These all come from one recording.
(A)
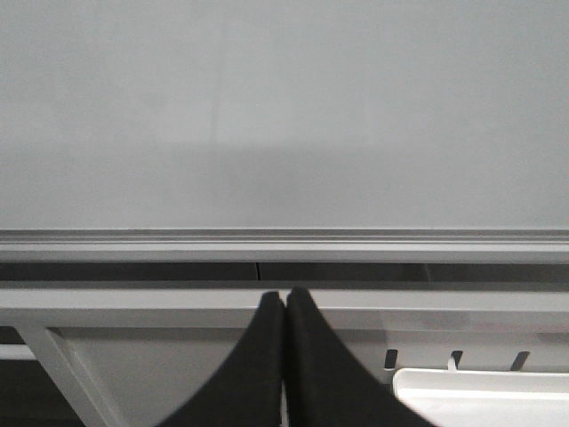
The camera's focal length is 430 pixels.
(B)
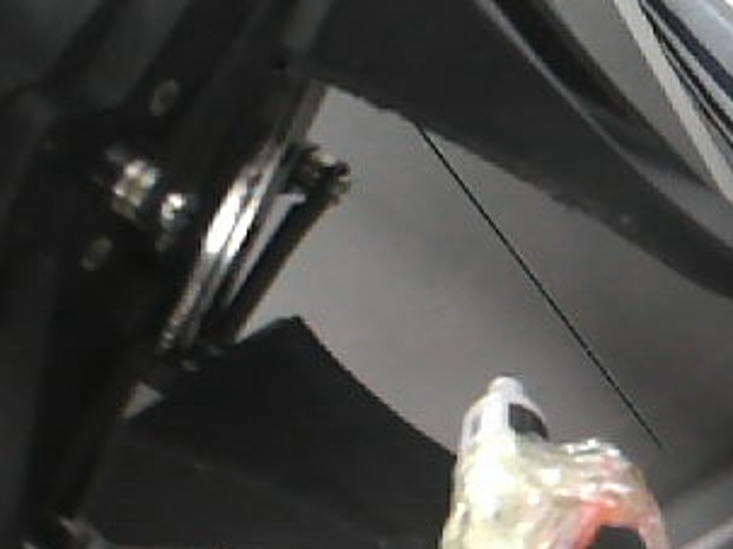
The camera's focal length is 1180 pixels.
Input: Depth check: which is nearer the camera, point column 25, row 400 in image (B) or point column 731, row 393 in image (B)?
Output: point column 25, row 400 in image (B)
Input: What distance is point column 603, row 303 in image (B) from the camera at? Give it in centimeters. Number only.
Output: 108.3
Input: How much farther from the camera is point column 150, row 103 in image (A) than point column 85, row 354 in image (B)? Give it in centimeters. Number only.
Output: 7.0
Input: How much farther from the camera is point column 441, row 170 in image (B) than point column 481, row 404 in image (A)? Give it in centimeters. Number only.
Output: 65.4
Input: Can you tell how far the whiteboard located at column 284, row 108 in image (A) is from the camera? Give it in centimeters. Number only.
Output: 26.3
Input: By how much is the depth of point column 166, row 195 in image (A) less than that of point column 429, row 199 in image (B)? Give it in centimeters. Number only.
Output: 71.0
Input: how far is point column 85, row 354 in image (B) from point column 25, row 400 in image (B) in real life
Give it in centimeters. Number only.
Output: 1.1
